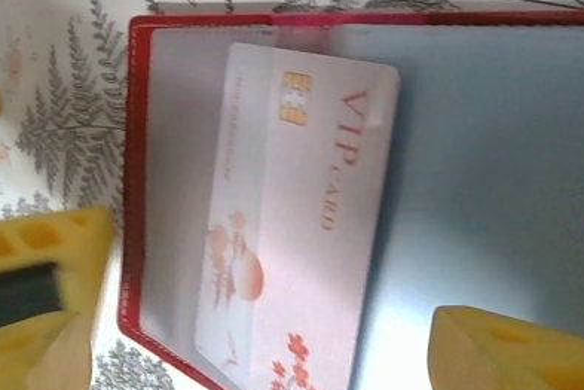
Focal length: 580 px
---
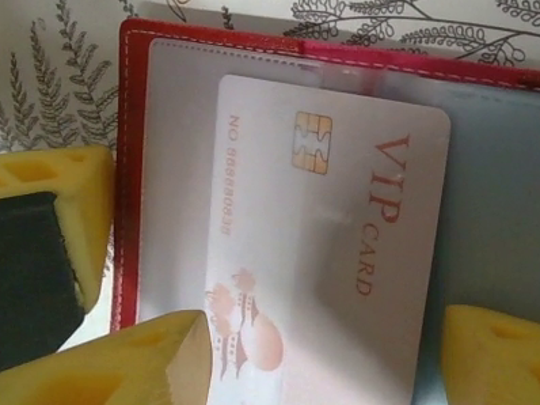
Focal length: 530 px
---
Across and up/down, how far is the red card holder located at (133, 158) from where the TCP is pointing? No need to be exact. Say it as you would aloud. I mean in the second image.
left: five centimetres, up: zero centimetres
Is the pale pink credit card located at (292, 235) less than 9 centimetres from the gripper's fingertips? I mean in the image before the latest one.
yes
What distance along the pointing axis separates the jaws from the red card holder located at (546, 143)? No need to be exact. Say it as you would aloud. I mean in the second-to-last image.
two centimetres
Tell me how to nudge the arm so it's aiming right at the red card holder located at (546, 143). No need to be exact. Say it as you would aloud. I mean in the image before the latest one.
right: five centimetres, up: two centimetres
